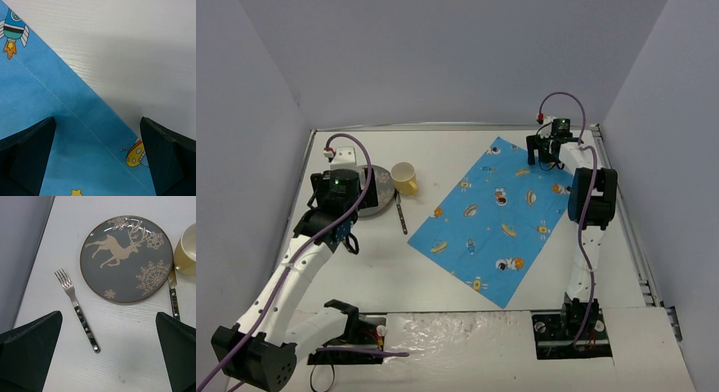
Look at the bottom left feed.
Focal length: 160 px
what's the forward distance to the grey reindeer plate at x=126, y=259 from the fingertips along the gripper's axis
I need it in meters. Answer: 0.228 m
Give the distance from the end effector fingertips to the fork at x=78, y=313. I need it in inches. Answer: 9.1 in
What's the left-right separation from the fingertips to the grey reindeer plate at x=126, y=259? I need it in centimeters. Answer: 3.3 cm to the right
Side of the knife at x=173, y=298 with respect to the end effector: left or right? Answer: Right
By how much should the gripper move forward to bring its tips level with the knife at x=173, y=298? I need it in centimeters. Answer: 13.7 cm
